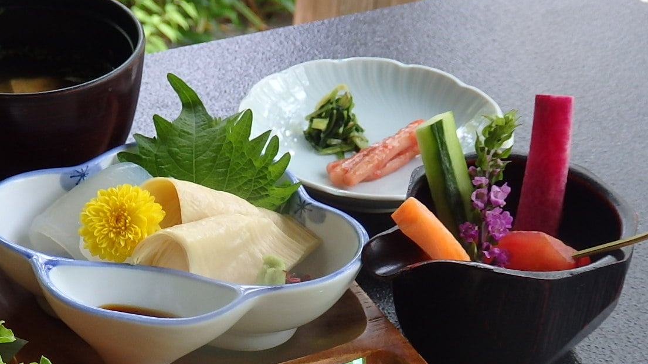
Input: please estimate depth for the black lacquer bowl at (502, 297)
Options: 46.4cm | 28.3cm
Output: 46.4cm
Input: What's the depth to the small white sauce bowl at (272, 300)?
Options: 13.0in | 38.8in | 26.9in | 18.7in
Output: 18.7in
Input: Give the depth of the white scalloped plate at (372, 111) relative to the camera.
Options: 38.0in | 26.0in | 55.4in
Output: 26.0in
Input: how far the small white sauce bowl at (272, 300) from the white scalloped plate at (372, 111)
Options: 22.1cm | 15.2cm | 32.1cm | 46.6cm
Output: 22.1cm
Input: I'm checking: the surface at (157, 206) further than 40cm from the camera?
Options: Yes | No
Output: Yes
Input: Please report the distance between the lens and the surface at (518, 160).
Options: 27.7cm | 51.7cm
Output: 51.7cm
